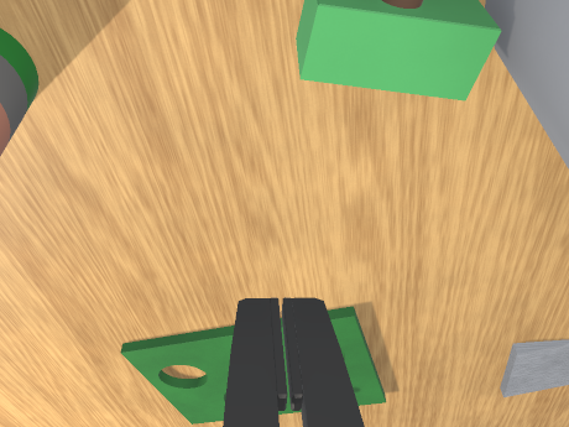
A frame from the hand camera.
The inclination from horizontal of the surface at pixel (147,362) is 0°.
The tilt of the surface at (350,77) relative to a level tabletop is 0°.
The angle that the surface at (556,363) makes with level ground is 8°.
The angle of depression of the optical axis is 43°.
